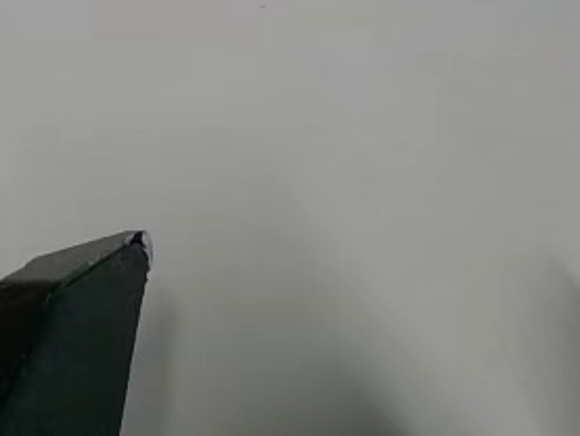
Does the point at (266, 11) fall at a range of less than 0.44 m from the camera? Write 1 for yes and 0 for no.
1
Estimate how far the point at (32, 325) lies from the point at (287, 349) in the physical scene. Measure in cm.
The distance is about 5.8 cm.
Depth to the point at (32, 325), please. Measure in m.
Depth: 0.074 m.
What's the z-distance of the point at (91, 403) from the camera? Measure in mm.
I'd say 84 mm.
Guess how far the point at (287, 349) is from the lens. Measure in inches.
Close to 5.0 in.
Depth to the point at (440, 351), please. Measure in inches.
Looks like 5.0 in.
